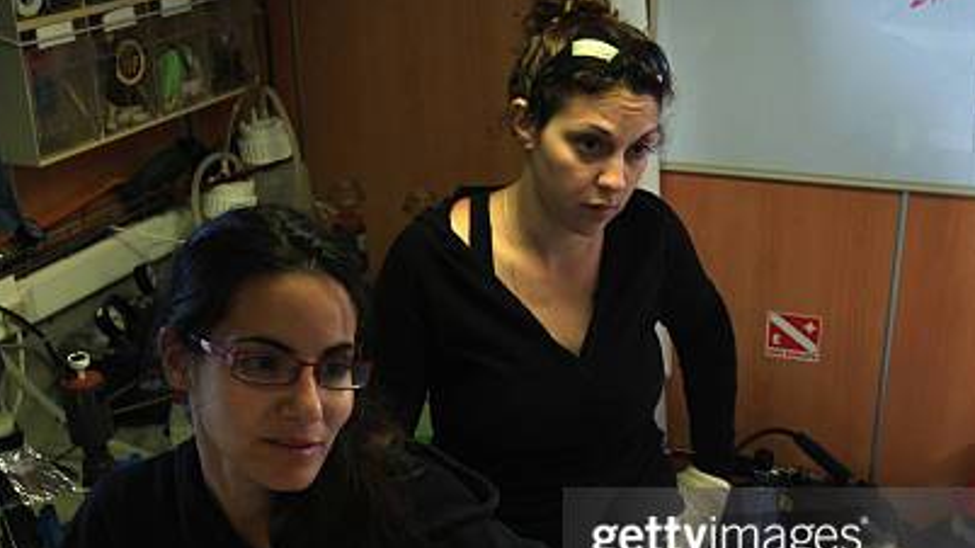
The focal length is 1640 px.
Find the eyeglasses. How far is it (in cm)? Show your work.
Pixel: (287, 364)
Opposite edges: (192, 340), (367, 377)
Size in the image = √((367 − 192)² + (377 − 340)²) = 179 px
Actual size ≈ 13.2 cm
Distance = focal length × actual size ÷ size in the image = 1640 × 13.2 ÷ 179 = 120.9 cm
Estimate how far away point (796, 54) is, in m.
2.29
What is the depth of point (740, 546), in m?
2.11
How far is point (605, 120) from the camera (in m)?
1.64
